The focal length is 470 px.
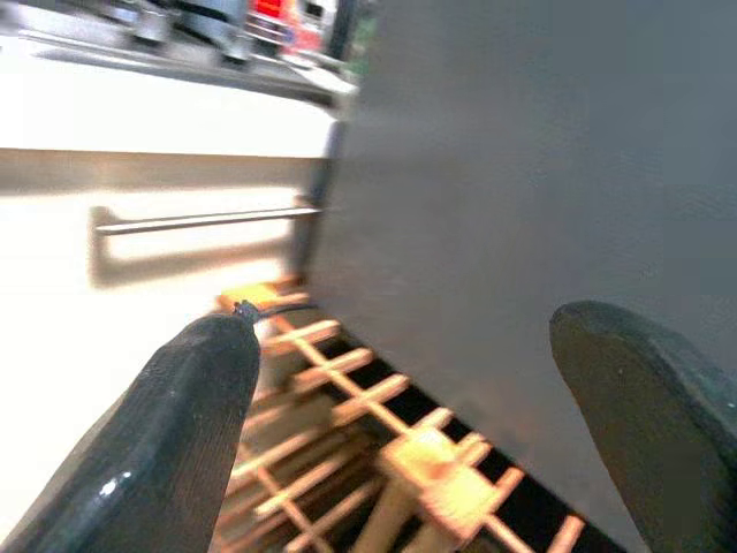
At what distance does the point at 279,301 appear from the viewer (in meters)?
0.42

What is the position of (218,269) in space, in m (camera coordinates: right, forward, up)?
(-0.135, 0.403, 0.007)

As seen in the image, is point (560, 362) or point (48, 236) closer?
point (560, 362)

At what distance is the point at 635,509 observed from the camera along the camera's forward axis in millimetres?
77

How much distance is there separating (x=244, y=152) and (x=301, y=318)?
169mm

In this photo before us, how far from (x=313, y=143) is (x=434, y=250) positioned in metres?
0.14

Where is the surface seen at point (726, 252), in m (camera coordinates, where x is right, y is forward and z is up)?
(0.187, 0.241, 0.013)

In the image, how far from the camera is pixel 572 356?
93 mm

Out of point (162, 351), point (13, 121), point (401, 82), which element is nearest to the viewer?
point (162, 351)

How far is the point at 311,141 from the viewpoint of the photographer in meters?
0.39

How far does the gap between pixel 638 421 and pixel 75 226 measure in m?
0.33

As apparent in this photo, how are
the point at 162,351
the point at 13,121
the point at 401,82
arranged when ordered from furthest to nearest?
the point at 401,82
the point at 13,121
the point at 162,351

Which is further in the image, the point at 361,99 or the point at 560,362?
the point at 361,99

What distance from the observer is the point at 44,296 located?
303 mm

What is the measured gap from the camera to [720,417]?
2.33 inches

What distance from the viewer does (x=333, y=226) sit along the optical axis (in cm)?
40.6

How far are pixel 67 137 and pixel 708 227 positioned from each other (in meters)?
0.35

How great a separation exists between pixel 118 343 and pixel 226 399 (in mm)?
341

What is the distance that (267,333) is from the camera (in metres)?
0.43

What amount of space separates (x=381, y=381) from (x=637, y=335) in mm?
349

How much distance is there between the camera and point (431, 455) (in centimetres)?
32.2

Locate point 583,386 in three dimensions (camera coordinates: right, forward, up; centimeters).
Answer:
(4.2, 9.1, -2.2)

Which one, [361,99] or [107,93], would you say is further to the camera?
[361,99]
